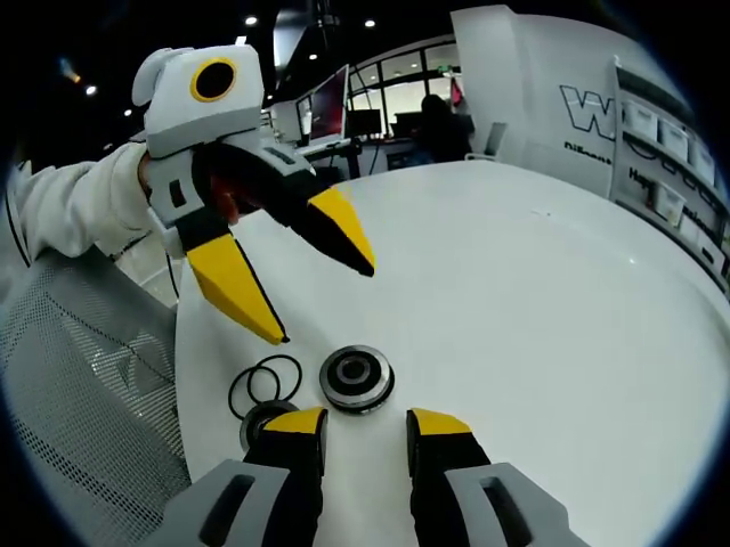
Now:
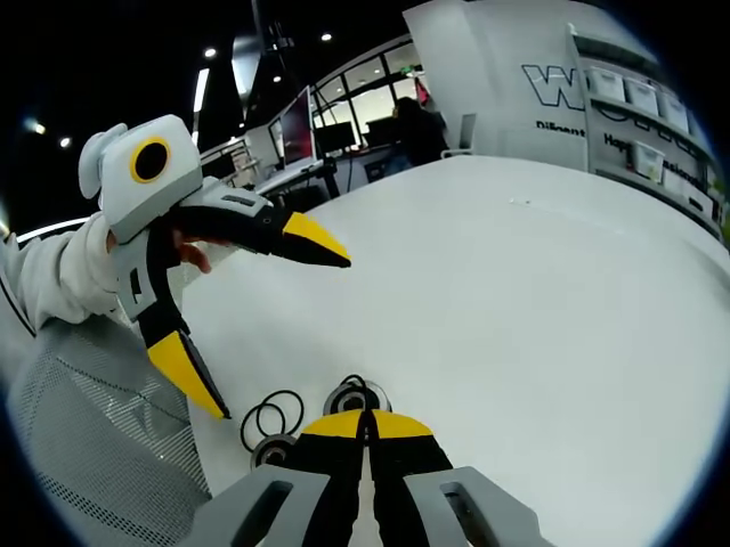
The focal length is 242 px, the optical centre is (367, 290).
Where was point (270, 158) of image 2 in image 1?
[293, 134]
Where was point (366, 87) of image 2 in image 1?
[401, 79]
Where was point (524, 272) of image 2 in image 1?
[541, 278]
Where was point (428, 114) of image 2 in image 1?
[457, 116]
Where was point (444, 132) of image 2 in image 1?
[470, 136]
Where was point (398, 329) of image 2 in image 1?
[413, 310]
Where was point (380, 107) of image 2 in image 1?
[411, 101]
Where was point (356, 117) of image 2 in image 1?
[385, 107]
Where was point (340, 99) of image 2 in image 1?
[372, 87]
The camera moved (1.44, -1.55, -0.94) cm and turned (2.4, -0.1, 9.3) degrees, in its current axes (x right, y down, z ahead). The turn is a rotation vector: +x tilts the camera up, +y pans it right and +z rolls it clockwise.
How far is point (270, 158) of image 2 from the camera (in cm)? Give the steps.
Same point in image 1: (293, 134)
Lens distortion: too large to triangulate
Depth by eye ~ 391.9 cm
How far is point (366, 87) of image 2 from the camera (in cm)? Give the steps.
Same point in image 1: (401, 79)
Lens distortion: too large to triangulate
Depth by eye ~ 256.3 cm
